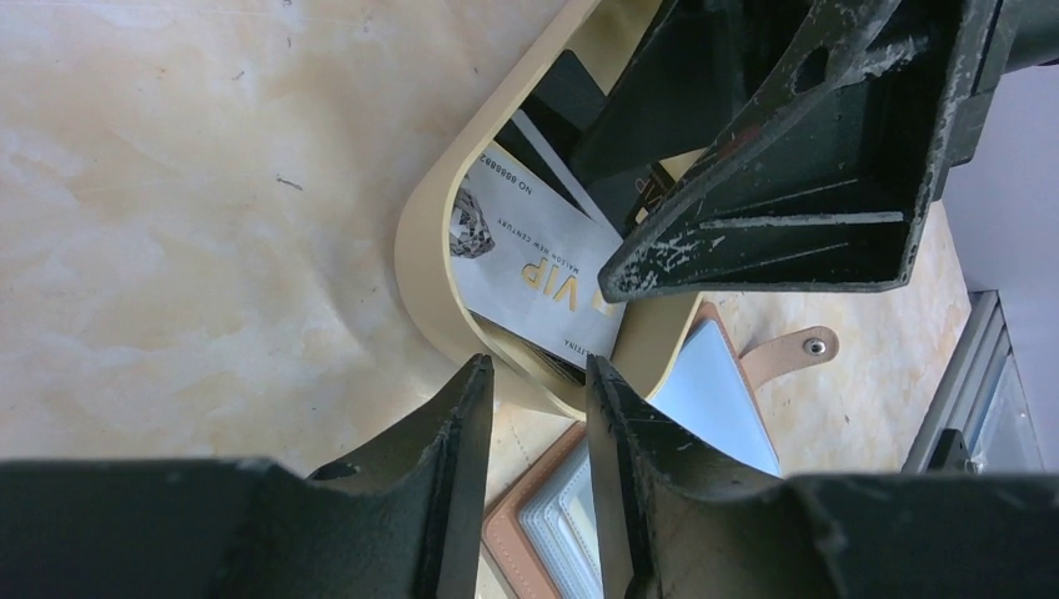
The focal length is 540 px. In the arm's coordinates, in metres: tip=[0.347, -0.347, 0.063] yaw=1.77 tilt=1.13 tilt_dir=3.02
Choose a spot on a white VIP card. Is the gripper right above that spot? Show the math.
White VIP card: pixel (531, 250)
Going straight down, the gripper lands at: (526, 370)
Offset right in the image ≈ 0.018 m
Offset up in the image ≈ 0.043 m
Image right, in the arm's axes = (cos(yaw), sin(yaw)) = (cos(1.77), sin(1.77)) = (-0.198, 0.980)
Image up, in the arm's axes = (-sin(yaw), cos(yaw)) = (-0.980, -0.198)
Move = offset right * image right + offset up * image up = 0.018 * (-0.198, 0.980) + 0.043 * (-0.980, -0.198) = (-0.046, 0.009) m
Target = tip + move = (0.347, -0.347) + (-0.046, 0.009) = (0.301, -0.338) m
Distance to move = sqrt((-0.046)^2 + 0.009^2) = 0.047 m
Lined up (within 0.02 m)? 0.047 >= 0.02, so no
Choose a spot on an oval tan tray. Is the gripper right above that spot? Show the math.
Oval tan tray: pixel (656, 323)
Going straight down, the gripper lands at: (526, 370)
Offset right in the image ≈ 0.068 m
Offset up in the image ≈ 0.020 m
Image right, in the arm's axes = (cos(yaw), sin(yaw)) = (cos(1.77), sin(1.77)) = (-0.198, 0.980)
Image up, in the arm's axes = (-sin(yaw), cos(yaw)) = (-0.980, -0.198)
Move = offset right * image right + offset up * image up = 0.068 * (-0.198, 0.980) + 0.020 * (-0.980, -0.198) = (-0.033, 0.063) m
Target = tip + move = (0.347, -0.347) + (-0.033, 0.063) = (0.314, -0.284) m
Distance to move = sqrt((-0.033)^2 + 0.063^2) = 0.071 m
Lined up (within 0.02 m)? 0.071 >= 0.02, so no
